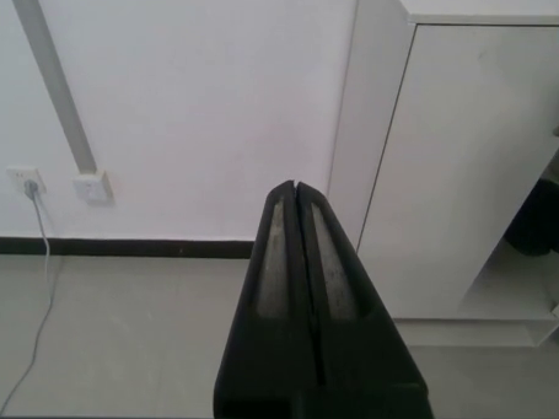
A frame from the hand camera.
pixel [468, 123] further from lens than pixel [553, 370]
Nope.

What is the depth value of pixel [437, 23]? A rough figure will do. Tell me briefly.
Pixel [437, 23] lies at roughly 442 mm from the camera.

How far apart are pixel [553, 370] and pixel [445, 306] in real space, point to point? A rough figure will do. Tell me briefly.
From pixel [553, 370] to pixel [445, 306] it is 373 mm.

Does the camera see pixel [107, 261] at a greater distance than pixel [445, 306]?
Yep.

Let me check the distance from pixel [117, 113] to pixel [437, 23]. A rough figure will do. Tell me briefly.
The distance of pixel [117, 113] from pixel [437, 23] is about 636 mm.

